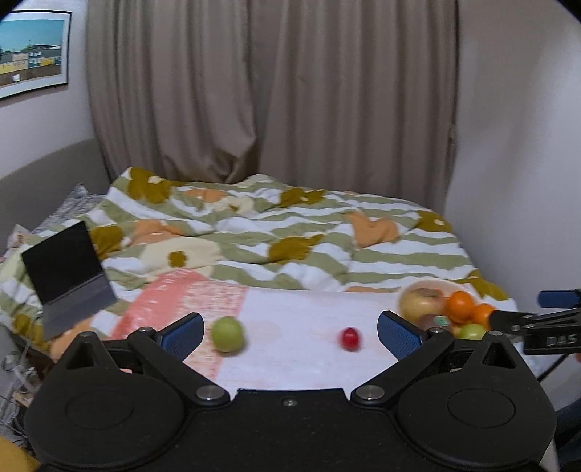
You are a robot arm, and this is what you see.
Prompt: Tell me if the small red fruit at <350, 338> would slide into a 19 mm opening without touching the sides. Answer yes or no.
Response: no

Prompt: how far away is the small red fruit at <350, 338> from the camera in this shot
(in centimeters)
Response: roughly 37.2 cm

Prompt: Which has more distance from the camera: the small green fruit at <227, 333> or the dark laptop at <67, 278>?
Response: the dark laptop

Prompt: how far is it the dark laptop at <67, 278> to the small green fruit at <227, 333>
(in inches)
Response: roughly 30.2 in

